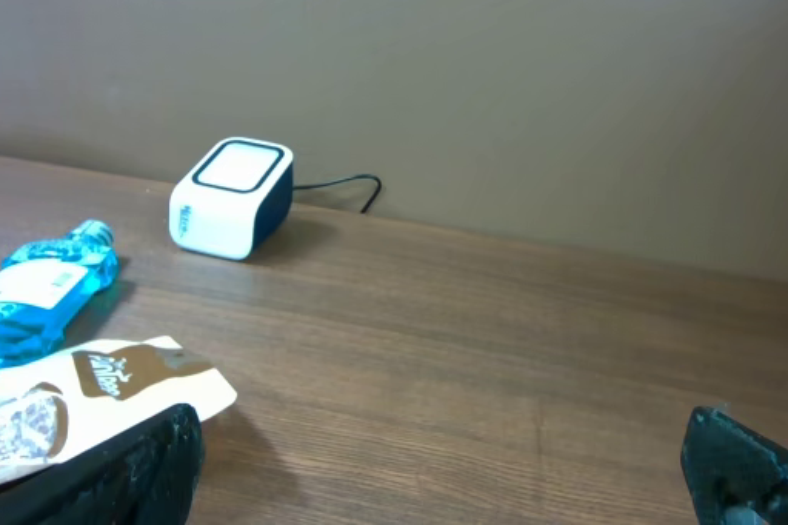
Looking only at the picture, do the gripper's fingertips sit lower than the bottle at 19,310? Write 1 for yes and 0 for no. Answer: 1
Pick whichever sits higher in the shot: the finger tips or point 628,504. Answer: the finger tips
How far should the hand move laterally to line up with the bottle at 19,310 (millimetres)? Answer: 284 to the left
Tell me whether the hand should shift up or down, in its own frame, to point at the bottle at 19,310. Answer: down
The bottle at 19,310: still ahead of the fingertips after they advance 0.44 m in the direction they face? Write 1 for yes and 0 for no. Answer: 0
